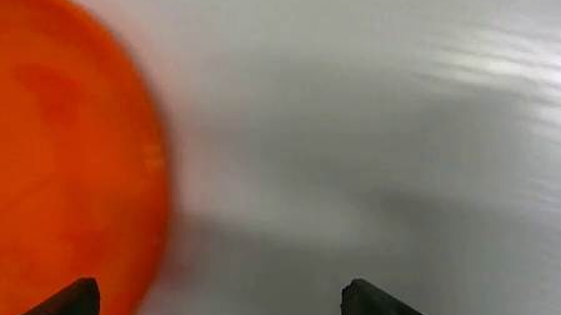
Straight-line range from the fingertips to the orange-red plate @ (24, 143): 10.7 cm.
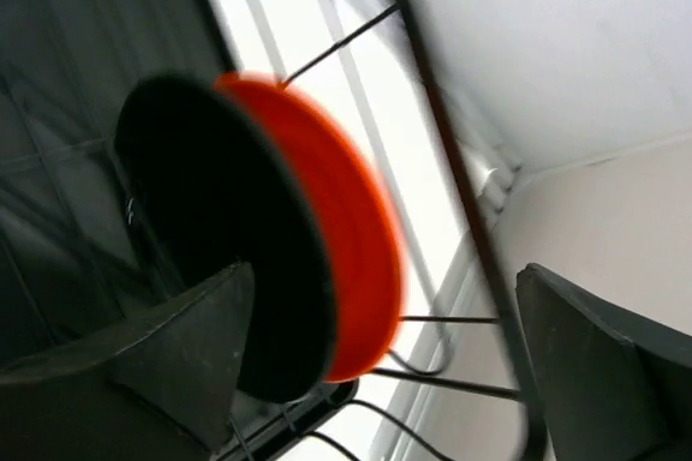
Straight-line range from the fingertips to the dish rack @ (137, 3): 23.4 cm.
